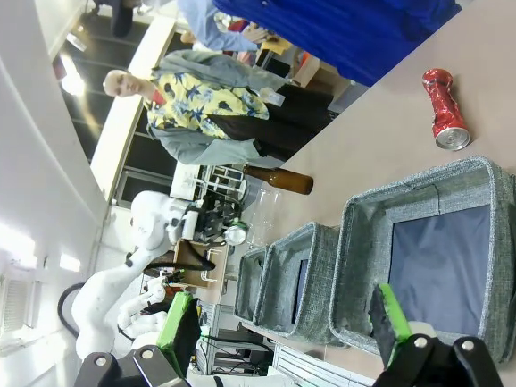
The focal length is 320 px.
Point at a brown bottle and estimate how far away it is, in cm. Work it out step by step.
Location: (280, 177)
Opposite edges: (244, 169), (312, 187)
Size in the image = √((312 - 244)² + (187 - 169)²) = 70 px
Real size ≈ 19.2 cm
Depth = focal length × real size / size in the image = 320 × 19.2 / 70 = 87.8 cm
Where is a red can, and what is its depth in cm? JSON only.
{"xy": [445, 121], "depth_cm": 39.0}
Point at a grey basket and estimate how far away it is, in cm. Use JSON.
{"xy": [362, 256], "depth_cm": 52.9}
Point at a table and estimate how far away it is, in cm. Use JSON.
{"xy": [511, 72], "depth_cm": 32.7}
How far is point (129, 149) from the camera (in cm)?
584.0
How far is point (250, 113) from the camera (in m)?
1.466
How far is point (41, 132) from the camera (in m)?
2.478
